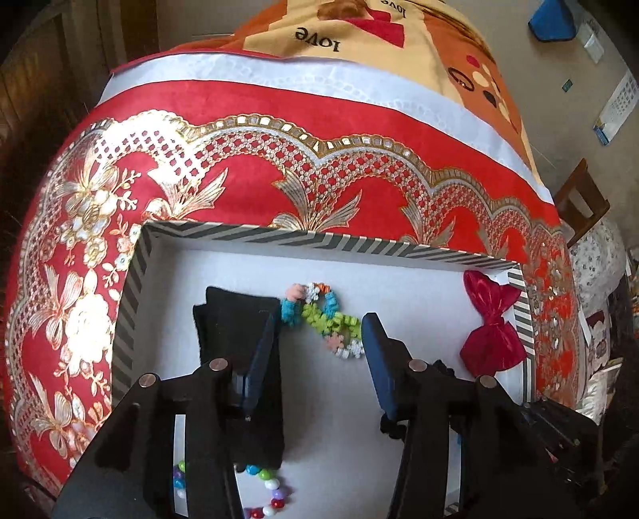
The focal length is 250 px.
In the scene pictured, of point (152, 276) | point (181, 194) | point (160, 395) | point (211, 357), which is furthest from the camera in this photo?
point (181, 194)

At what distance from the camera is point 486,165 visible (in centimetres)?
23.1

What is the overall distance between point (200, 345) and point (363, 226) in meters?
0.150

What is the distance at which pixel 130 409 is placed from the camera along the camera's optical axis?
0.165 feet

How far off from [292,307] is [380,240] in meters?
0.071

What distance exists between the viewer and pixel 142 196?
0.162 metres

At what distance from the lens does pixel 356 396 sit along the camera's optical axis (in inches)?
5.94

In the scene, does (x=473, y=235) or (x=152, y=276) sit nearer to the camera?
(x=152, y=276)

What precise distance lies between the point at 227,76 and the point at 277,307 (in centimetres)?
21.3

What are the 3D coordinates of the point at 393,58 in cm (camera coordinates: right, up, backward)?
(8.7, 23.0, -19.8)

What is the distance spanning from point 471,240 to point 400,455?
8.75 inches

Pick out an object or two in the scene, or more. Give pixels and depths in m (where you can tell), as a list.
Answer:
- black pouch (231,319): 0.127 m
- multicoloured bead bracelet (267,495)
- red bow (493,323): 0.177 m
- multicoloured flower-bead necklace (323,319)
- orange patterned cover (359,31)
- wooden chair (578,199)

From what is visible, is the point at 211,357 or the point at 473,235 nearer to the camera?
the point at 211,357

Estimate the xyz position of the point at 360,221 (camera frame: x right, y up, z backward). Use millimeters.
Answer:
(37, 33, -199)

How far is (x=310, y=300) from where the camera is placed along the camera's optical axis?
0.154 m

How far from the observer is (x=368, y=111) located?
0.196 meters

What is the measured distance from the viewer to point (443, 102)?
206 millimetres

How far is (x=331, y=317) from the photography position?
0.154 metres
